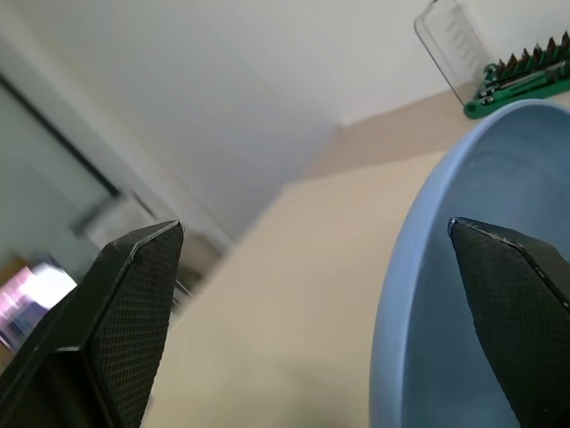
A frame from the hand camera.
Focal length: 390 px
In camera coordinates, the spot at pixel column 523, row 255 has a depth of 7 centimetres.
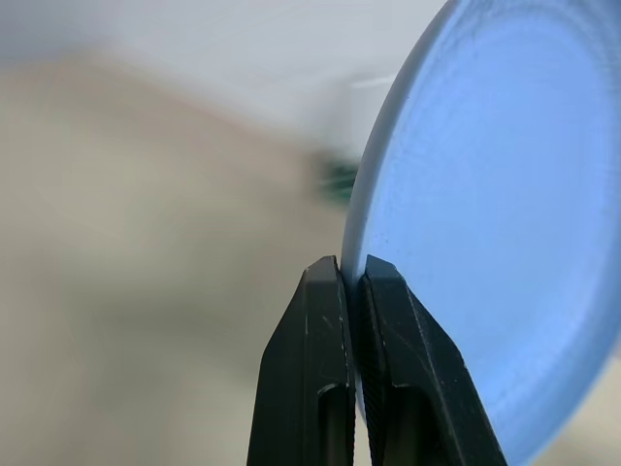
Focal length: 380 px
In camera coordinates, the spot at pixel column 540, row 339 has a depth of 18 centimetres.
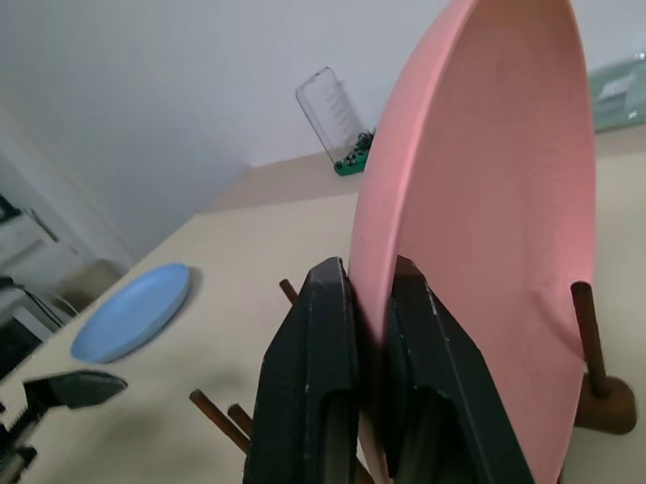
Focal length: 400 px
In camera coordinates, the spot at pixel column 620, row 395 has a depth of 20 centimetres.
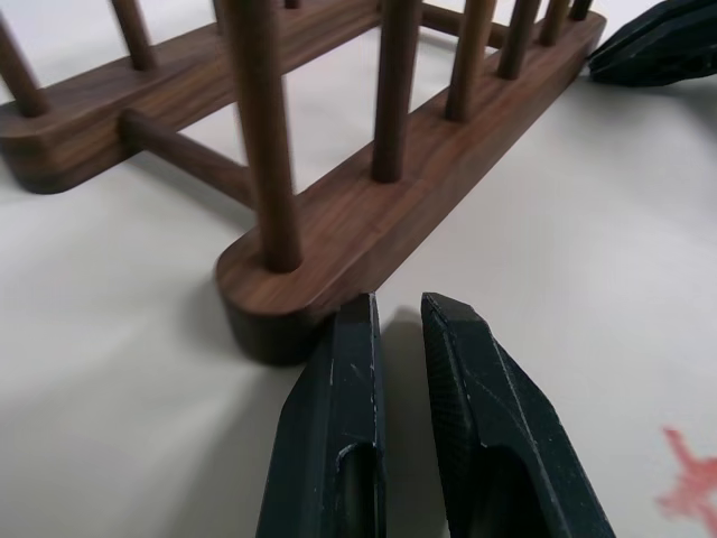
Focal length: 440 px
In camera coordinates, the spot at pixel column 499, row 390 has a depth of 7 centimetres.
